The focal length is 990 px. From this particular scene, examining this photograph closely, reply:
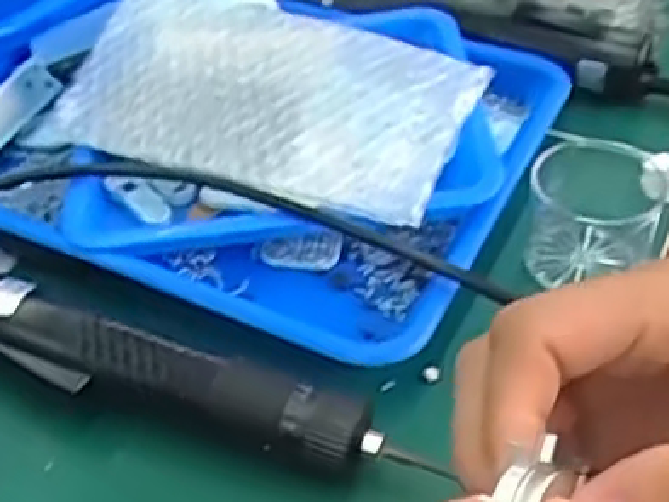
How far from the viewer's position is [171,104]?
52.8 centimetres

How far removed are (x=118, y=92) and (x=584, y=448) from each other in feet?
1.097

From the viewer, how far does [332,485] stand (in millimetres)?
402

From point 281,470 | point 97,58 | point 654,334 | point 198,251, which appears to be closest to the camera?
point 654,334

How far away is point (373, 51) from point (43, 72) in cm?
21.1

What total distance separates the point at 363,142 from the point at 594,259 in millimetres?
127

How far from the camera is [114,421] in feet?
1.397

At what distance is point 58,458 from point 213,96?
0.705ft

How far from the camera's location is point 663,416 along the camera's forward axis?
306 millimetres

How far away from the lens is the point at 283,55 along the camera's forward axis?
54.1cm

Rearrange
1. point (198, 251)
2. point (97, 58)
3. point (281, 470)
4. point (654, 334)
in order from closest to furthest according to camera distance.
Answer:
point (654, 334)
point (281, 470)
point (198, 251)
point (97, 58)

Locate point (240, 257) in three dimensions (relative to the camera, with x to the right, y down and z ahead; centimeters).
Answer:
(-4.8, 0.4, 51.0)

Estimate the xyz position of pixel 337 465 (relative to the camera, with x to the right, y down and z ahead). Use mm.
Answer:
(1, 87, 403)

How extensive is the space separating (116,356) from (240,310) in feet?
0.200

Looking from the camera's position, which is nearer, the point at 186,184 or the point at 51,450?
the point at 51,450

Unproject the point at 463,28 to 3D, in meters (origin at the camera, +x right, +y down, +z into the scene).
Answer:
(0.078, -0.136, 0.611)

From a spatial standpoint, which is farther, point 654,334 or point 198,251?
point 198,251

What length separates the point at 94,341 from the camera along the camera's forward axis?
0.430m

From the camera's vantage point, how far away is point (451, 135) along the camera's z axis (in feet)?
1.665

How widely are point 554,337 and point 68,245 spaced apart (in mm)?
287

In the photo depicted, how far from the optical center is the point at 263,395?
41.3cm

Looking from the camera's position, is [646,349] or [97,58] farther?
[97,58]

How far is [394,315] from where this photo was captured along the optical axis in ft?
1.594
